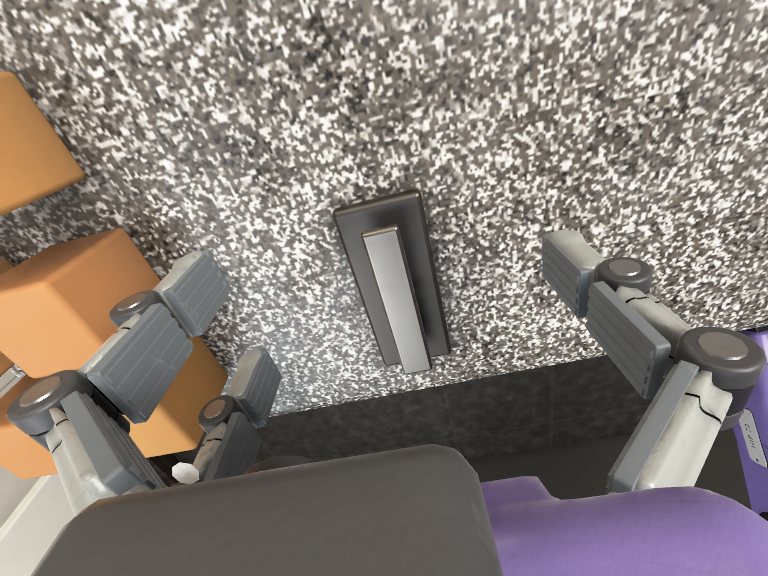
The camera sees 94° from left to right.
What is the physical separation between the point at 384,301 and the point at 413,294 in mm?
15

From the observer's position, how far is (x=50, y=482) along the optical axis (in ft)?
2.462

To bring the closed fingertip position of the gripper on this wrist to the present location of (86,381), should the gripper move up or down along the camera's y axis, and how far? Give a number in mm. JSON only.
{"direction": "down", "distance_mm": 23}

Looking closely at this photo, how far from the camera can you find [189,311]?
0.123 metres

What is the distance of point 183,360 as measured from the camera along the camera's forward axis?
0.115 meters

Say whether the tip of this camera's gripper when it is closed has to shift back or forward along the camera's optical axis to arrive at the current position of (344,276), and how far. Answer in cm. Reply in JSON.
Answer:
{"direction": "forward", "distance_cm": 4.9}

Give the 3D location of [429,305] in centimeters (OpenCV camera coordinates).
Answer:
(2.6, 1.0, 20.5)

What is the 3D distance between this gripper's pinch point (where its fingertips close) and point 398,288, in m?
0.025

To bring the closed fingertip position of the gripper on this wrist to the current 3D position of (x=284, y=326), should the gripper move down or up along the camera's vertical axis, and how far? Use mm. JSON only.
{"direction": "down", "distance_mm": 23}

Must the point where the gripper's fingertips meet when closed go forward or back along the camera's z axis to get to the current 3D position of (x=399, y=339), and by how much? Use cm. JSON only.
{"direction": "forward", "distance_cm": 4.3}

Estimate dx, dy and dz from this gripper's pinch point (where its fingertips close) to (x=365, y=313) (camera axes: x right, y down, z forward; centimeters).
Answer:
(-1.4, 1.5, 6.3)

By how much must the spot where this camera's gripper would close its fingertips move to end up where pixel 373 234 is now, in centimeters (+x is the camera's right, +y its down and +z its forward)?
(-0.7, -2.5, 0.8)

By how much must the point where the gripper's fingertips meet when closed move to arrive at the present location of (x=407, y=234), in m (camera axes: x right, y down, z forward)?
(0.010, -0.028, 0.026)

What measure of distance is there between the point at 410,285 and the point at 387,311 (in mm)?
20

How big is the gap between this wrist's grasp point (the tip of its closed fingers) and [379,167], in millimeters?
60

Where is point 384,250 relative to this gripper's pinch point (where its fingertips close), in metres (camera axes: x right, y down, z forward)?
(-0.002, -0.018, 0.013)

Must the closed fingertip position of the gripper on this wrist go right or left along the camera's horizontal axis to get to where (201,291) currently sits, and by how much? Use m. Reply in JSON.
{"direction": "left", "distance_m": 0.069}

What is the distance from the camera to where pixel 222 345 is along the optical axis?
0.229 m

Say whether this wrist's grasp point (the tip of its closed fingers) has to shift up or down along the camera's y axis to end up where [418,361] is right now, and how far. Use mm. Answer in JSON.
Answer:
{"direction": "down", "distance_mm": 42}

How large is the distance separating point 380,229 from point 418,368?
0.091m
